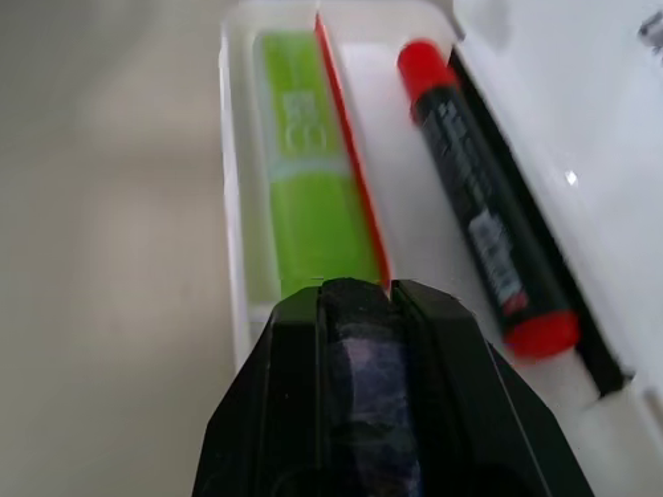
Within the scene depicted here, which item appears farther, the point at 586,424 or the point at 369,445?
the point at 586,424

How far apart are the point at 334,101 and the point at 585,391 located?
0.386 ft

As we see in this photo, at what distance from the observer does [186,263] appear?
0.16 meters

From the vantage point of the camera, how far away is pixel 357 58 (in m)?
0.22

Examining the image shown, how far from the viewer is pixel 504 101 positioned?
181mm

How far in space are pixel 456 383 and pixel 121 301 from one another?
0.388ft

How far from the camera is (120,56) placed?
213mm

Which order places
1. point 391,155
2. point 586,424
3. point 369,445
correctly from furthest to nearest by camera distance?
point 391,155 → point 586,424 → point 369,445

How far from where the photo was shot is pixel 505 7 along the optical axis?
188 mm

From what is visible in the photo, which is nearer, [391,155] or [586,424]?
[586,424]

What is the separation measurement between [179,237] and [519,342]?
106 millimetres

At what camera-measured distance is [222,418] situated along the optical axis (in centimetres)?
6.3

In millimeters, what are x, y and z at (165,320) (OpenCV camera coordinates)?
(-48, 21, 150)

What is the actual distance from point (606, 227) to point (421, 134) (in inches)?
2.88

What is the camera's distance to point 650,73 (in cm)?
14.0

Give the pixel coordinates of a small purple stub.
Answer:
[373, 430]

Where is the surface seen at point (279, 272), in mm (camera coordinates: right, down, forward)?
(-14, 7, 144)

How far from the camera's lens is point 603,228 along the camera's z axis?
5.87 inches
